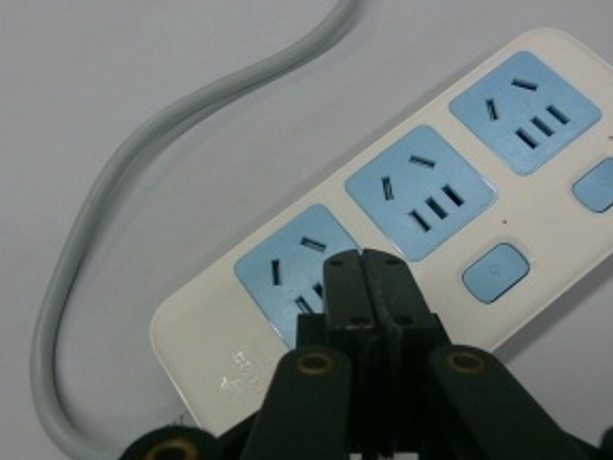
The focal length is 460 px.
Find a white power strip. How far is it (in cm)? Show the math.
Location: (522, 175)
Edge pixels: (356, 156), (497, 345)
Apparent span = sqrt((497 - 356)^2 + (345 - 156)^2) = 236 px
Actual span: about 7.0 cm
Distance = focal length * actual span / apparent span = 460 * 7.0 / 236 = 13.6 cm
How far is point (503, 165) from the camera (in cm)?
13.8
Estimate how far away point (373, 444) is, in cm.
7.8
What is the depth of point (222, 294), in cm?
13.8
